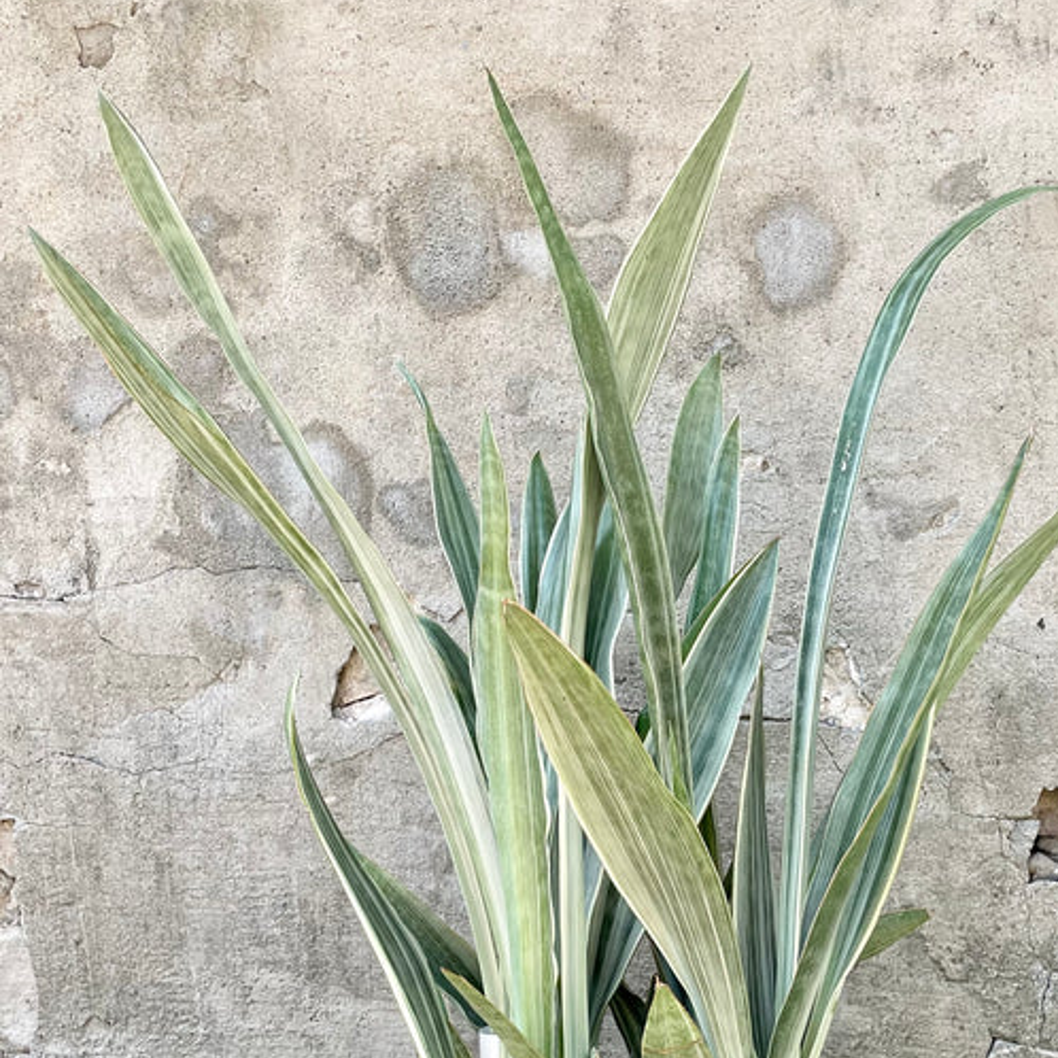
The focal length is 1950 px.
[INFO] far object the surface at [151, 587] vs the green and white striped leaf at [366, 559]: surface at [151, 587]
[INFO] distance camera to the surface at [219, 183] (feet): 5.6
[INFO] Euclidean distance the surface at [935, 869] to the green and white striped leaf at [366, 559] (feet): 2.1
[INFO] the surface at [842, 43] to the surface at [151, 587] dist (feet): 2.5
[INFO] the surface at [842, 43] z distance from camera (feet): 5.4
[INFO] the surface at [935, 869] distance from lens (feet): 5.7
